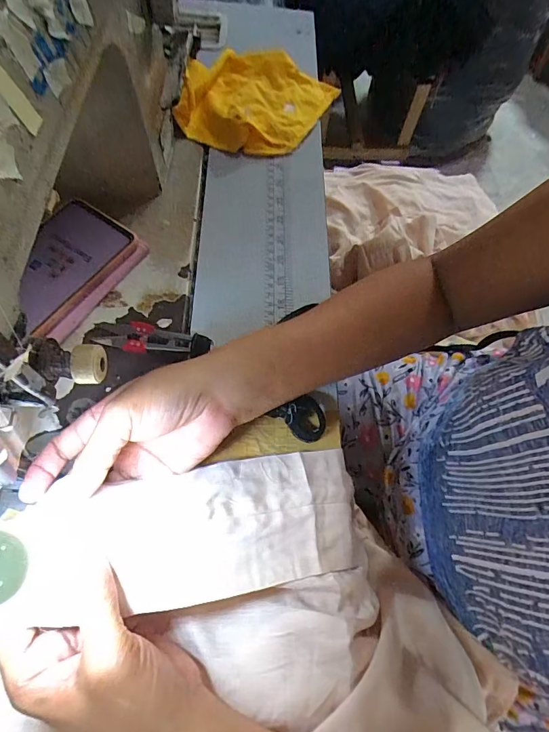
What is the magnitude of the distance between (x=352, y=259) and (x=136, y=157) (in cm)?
31.9

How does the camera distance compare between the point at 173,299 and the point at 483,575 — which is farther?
the point at 173,299

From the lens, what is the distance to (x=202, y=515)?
0.831 ft

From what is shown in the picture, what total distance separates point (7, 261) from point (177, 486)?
161 millimetres

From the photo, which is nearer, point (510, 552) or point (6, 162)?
point (6, 162)

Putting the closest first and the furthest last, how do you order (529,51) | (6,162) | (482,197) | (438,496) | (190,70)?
(6,162) < (438,496) < (190,70) < (482,197) < (529,51)

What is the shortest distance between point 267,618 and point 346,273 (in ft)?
1.503

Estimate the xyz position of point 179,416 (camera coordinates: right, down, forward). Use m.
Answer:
(-0.055, 0.029, 0.237)

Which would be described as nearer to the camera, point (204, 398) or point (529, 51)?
point (204, 398)

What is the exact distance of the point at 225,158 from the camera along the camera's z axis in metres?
0.444

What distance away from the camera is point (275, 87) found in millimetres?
499

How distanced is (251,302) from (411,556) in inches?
10.60

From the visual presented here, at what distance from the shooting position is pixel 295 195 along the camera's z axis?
0.438 meters

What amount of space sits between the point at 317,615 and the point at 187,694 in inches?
3.45

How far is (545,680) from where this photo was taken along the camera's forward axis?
212mm

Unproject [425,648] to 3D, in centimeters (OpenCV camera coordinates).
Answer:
(11.0, 20.6, 30.1)

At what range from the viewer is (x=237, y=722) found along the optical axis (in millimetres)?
211

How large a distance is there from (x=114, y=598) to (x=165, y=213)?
337mm

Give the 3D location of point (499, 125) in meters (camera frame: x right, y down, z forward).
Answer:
(0.917, -0.984, 1.685)

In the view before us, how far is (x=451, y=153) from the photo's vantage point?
1.649 m

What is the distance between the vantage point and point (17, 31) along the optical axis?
0.590ft

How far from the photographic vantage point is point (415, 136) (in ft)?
4.916

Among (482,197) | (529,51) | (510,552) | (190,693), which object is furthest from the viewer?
(529,51)
